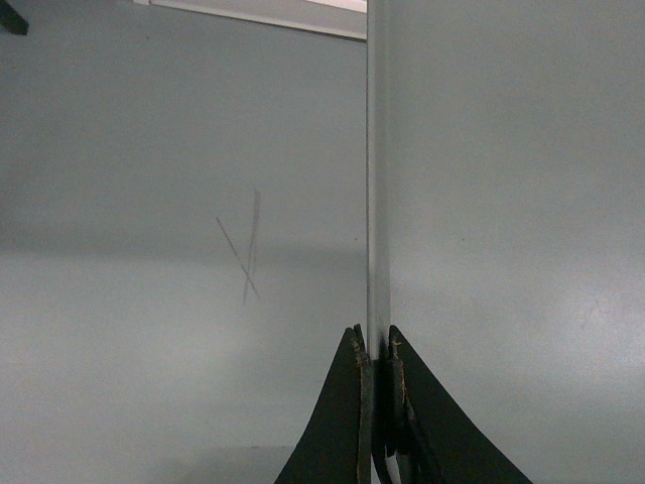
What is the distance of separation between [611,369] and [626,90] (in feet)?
0.30

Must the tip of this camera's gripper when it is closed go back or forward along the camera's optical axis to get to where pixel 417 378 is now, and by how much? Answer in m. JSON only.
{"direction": "back", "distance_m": 0.022}

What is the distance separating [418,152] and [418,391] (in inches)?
2.88

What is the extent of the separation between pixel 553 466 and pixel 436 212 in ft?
0.25

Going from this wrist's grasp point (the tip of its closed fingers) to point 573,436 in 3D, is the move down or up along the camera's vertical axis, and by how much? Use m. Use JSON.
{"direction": "down", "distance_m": 0.029}

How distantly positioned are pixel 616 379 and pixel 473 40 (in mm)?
112

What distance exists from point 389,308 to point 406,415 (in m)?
0.03

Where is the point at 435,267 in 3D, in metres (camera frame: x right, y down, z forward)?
(0.029, 0.005, 0.112)

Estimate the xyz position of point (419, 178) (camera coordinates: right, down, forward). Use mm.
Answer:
(26, -21, 120)

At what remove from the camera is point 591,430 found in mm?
110

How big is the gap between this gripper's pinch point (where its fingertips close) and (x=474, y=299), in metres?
0.04

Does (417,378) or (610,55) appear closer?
(417,378)

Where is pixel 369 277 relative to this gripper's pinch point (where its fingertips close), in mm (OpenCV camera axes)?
(1, -15, 5)

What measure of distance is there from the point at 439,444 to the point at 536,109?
11.2 centimetres

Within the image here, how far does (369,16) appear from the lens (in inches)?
4.63

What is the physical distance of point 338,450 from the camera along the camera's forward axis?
63 mm

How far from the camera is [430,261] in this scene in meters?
0.11

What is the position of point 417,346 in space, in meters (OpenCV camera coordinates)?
(0.023, 0.026, 0.108)

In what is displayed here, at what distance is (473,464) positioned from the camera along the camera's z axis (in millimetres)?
61

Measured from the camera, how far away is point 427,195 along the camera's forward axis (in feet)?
0.39

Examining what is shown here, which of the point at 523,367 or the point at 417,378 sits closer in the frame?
the point at 417,378

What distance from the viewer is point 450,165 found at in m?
0.12

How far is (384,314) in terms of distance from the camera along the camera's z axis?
3.63 inches

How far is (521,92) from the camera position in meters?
0.13
